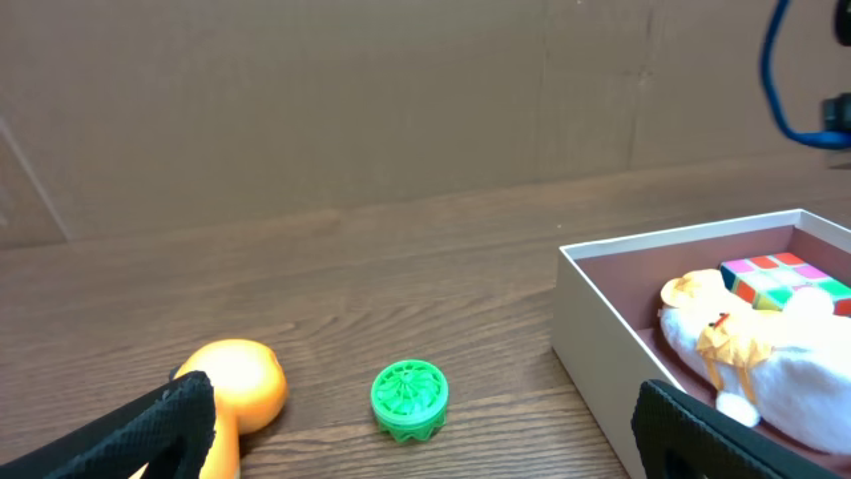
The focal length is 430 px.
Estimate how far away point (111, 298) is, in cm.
46.2
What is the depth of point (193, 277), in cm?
48.4
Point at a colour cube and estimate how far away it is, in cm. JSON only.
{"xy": [763, 278], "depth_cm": 30.1}
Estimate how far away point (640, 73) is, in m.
0.578
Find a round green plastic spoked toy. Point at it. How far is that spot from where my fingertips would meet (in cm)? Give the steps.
Where the fingertips would meet: pixel (421, 393), depth ≈ 9.5 cm
Round green plastic spoked toy: pixel (408, 386), depth ≈ 28.7 cm
Ahead = object depth − fingertip depth = 28.7 − 9.5 = 19.2 cm
Right of the fingertips ≈ -1.1 cm
Down from the fingertips ≈ 6.3 cm
Straight-line distance = √(ahead² + right² + down²) = √(19.2² + (-1.1)² + 6.3²) = 20.2 cm
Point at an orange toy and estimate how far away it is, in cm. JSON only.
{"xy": [237, 361], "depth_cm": 27.5}
